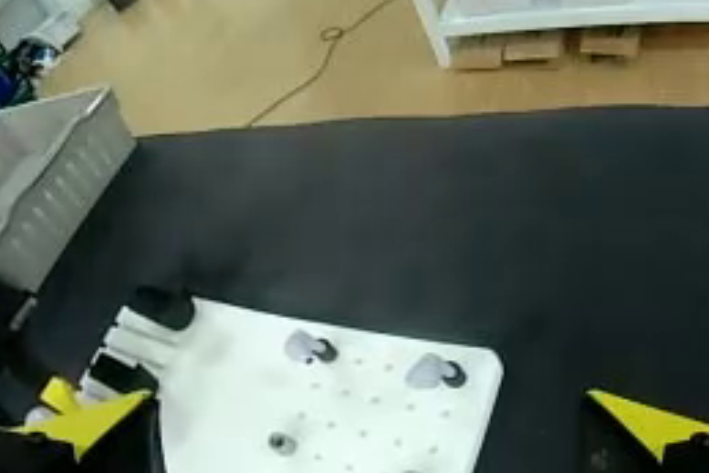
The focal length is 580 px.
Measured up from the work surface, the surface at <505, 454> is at 0 inches.
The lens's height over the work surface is 11 inches.
